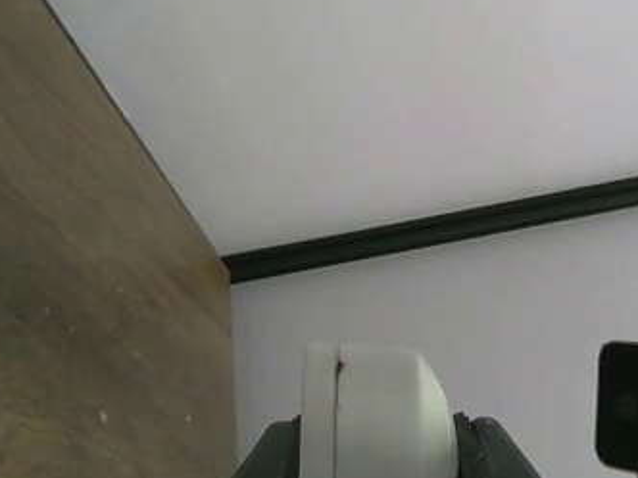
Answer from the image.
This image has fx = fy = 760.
Between the spot at (0, 396) and the spot at (254, 144), the one that lies farther from the camera is the spot at (254, 144).
Between the spot at (392, 469) and the spot at (369, 288), the one that lies farther from the camera is the spot at (369, 288).
Between the spot at (233, 404) and the spot at (277, 93), the one that lies farther from the camera is the spot at (233, 404).
As the crow flies, the spot at (392, 469) to the spot at (635, 52) is 76 cm.
